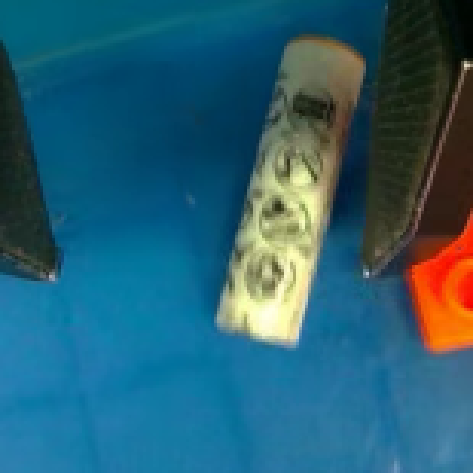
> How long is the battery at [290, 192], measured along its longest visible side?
5.2 centimeters
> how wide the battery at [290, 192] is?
1.4 centimeters
